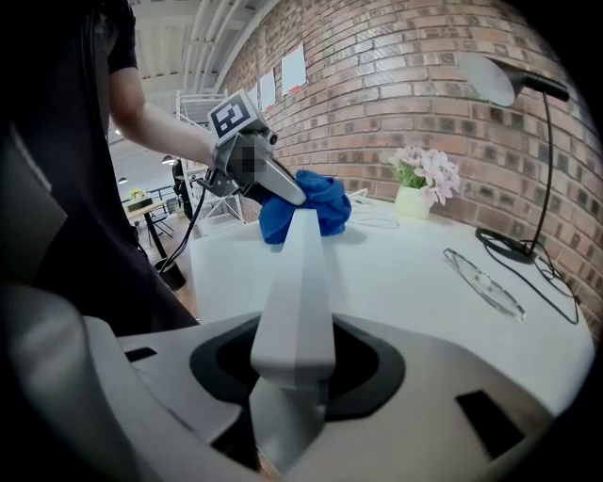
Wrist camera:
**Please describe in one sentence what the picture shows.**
A wide-angle view from a gripper shows a blue cloth on a white table, along with flowers, a pair of glasses and a lamp, while a person stands at the left holding another gripper device and a brick wall rises behind.

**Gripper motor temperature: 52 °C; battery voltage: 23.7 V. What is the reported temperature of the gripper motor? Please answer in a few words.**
52 °C

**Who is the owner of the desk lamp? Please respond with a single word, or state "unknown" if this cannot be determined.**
Unknown

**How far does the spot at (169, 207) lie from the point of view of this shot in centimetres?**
321.7 cm.

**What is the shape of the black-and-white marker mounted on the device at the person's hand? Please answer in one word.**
Square

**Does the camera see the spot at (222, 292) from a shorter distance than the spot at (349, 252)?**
Yep.

